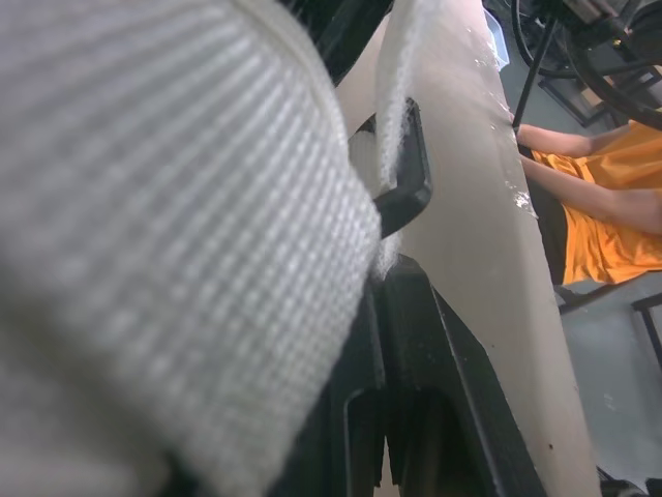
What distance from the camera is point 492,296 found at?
6.58 inches

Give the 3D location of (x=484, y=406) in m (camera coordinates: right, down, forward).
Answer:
(0.020, 0.022, 0.055)

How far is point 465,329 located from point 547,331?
140mm

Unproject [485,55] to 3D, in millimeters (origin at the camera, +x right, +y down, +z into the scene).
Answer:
(124, -156, 334)

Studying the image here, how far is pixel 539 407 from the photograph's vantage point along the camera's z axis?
0.495 feet

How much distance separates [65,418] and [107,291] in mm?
16

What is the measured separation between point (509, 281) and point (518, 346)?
0.032 m

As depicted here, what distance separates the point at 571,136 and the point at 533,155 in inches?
4.39

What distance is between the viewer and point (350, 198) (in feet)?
0.196

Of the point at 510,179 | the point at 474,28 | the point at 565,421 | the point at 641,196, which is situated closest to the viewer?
the point at 565,421

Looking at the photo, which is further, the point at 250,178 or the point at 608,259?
the point at 608,259

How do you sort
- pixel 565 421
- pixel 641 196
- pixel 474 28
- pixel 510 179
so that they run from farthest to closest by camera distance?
1. pixel 641 196
2. pixel 474 28
3. pixel 510 179
4. pixel 565 421

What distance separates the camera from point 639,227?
83.0cm

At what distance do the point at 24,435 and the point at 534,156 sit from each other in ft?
3.454

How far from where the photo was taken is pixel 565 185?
85.4cm

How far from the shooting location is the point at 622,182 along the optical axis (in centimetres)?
88.1

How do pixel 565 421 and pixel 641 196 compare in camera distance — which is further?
pixel 641 196

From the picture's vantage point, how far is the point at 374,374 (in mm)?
57

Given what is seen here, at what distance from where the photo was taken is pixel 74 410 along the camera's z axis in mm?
49

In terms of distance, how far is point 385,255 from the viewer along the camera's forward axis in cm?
6.9

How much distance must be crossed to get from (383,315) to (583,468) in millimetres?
141

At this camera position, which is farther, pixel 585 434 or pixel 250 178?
pixel 585 434

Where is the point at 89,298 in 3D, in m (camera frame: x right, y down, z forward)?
(-0.028, 0.006, 0.047)
